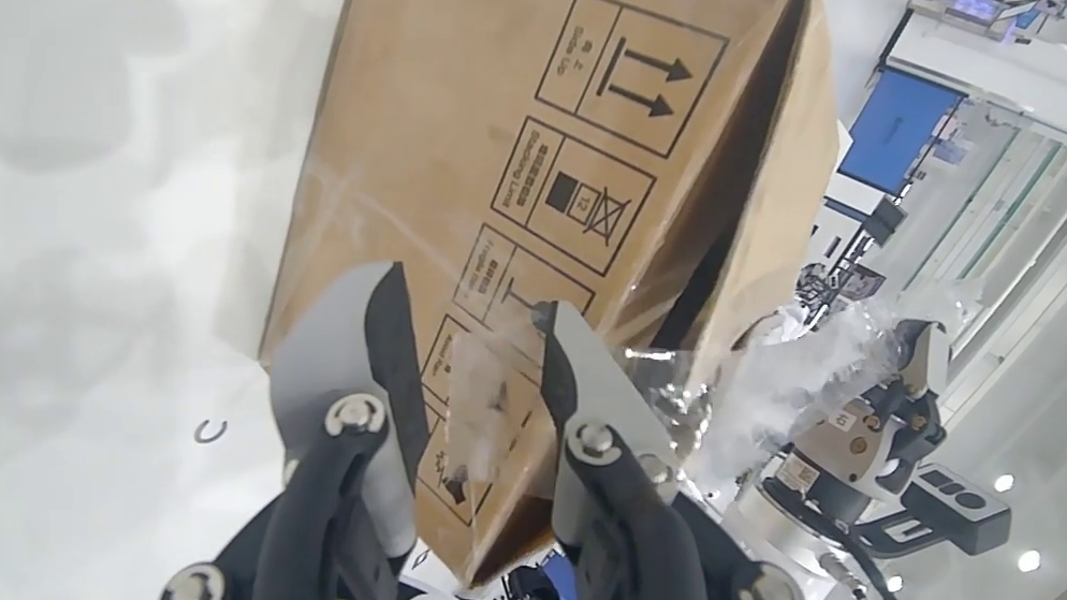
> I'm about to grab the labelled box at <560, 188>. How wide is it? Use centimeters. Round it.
3 cm, roughly.
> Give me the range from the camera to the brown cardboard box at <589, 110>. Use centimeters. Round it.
Close to 15 cm.
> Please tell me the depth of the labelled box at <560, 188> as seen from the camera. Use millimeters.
The depth is 162 mm.
